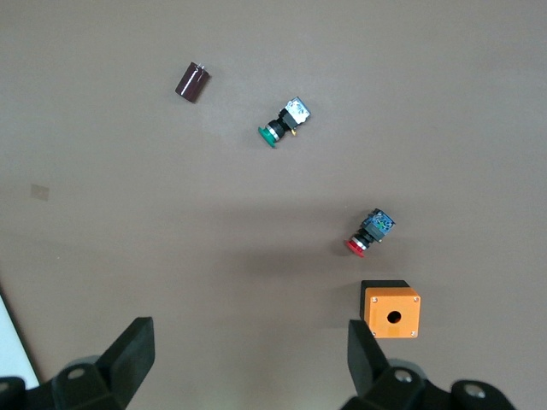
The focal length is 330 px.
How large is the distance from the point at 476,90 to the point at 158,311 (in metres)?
0.637

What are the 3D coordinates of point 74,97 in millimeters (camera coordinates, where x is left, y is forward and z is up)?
(318, 519, 172)

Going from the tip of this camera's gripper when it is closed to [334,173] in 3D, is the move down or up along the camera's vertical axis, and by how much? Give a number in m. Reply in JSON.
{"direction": "up", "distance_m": 0.112}

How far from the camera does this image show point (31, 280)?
0.579 m

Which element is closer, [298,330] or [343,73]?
[343,73]

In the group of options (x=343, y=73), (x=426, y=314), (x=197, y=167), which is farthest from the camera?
(x=426, y=314)

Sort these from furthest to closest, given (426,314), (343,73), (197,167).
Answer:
(426,314)
(197,167)
(343,73)

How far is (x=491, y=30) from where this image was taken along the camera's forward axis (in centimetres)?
48.7

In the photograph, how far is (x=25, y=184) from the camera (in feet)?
1.794

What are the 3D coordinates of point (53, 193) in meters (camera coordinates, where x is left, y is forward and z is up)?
(0.372, 0.548, 0.022)

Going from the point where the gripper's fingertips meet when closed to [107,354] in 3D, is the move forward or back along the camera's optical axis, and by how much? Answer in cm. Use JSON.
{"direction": "back", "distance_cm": 4.7}

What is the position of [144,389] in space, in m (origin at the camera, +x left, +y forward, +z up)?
(0.247, 0.614, -0.343)

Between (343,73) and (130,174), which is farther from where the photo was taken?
(130,174)

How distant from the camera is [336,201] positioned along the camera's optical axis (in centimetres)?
54.0

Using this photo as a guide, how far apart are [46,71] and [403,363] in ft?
2.540

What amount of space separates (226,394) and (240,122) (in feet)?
1.615

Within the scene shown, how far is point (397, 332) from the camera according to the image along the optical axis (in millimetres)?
516

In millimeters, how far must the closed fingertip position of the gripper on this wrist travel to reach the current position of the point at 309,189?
389

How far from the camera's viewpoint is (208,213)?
1.800 feet

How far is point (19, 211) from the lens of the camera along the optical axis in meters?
0.556

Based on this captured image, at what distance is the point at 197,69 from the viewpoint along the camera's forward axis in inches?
19.07

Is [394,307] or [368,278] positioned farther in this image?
[368,278]

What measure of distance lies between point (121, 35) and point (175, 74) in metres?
0.099

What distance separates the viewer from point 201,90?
20.09 inches

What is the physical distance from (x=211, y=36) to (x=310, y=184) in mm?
272

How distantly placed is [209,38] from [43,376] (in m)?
0.673

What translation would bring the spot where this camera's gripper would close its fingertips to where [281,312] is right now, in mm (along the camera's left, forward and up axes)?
(-21, 415, -126)
